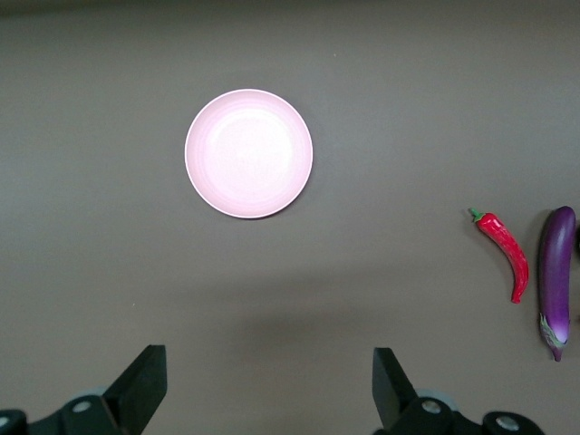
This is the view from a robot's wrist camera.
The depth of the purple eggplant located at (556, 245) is 53.8 centimetres.
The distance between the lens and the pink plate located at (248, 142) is 55.9 centimetres.
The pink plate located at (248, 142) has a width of 19.8 centimetres.
